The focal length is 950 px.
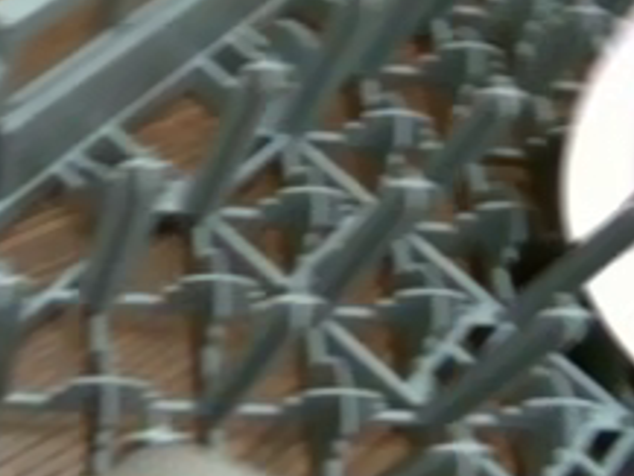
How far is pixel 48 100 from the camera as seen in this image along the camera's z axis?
0.298 m

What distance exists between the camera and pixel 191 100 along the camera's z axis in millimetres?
377

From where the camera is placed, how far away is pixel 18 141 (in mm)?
296

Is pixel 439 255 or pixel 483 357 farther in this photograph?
pixel 439 255

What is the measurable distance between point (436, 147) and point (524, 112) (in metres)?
0.043

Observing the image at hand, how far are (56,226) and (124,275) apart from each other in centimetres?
3.3

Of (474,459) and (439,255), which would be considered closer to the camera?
(474,459)

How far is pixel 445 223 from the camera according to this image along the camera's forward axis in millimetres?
377

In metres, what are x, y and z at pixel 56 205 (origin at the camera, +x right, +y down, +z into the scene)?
(-0.092, -0.012, 0.328)

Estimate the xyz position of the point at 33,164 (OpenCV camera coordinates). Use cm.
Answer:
(-9.7, -2.6, 31.5)

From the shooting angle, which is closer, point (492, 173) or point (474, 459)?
point (474, 459)

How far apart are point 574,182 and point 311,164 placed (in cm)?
9.3

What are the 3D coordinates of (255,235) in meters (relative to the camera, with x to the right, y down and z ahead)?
(-0.023, -0.001, 0.352)

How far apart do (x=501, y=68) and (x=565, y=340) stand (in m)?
0.132

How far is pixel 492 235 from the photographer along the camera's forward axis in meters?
0.364

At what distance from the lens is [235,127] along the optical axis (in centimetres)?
33.1

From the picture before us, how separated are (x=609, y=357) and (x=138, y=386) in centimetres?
16.3

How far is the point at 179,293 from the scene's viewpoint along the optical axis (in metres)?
0.326

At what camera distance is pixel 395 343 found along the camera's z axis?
350 mm

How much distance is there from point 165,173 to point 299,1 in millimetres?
99

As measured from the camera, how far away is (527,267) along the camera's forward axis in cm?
37.4
